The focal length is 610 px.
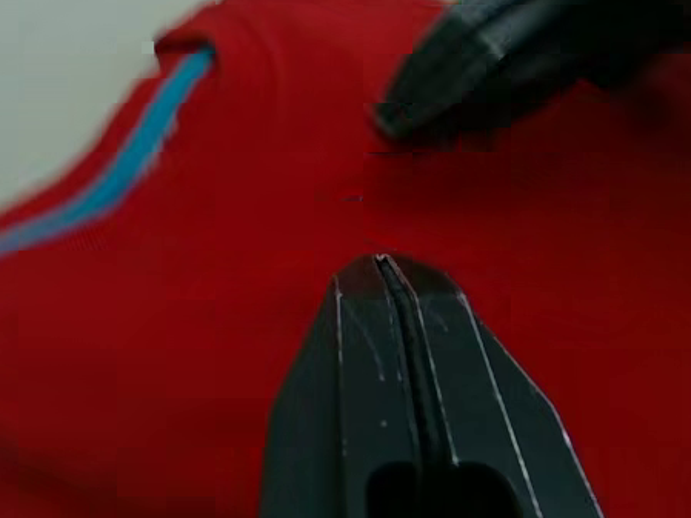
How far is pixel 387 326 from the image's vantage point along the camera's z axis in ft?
0.234

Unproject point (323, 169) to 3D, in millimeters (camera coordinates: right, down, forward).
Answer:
(-5, -22, 147)

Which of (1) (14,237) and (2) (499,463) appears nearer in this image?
(2) (499,463)

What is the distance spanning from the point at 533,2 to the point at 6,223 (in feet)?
0.446

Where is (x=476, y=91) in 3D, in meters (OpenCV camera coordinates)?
(0.030, -0.038, 0.138)

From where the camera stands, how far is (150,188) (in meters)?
0.147

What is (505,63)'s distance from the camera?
13.6cm

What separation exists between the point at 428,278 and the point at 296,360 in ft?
0.067

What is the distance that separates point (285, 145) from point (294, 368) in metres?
0.092

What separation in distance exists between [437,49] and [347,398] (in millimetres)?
106

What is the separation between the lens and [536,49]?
13.9 cm

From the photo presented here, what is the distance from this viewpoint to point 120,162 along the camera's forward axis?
151mm

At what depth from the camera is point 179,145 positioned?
0.156 meters

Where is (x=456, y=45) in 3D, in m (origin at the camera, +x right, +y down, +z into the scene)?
(0.026, -0.050, 0.140)

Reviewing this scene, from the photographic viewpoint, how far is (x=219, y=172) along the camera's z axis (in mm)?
150

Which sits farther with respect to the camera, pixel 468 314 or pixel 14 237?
pixel 14 237

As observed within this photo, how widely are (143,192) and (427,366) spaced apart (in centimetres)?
10.2

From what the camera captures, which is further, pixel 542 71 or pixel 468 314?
pixel 542 71

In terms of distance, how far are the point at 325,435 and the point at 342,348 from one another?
10 mm

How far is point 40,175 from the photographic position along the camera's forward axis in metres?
0.152

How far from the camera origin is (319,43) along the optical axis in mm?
200
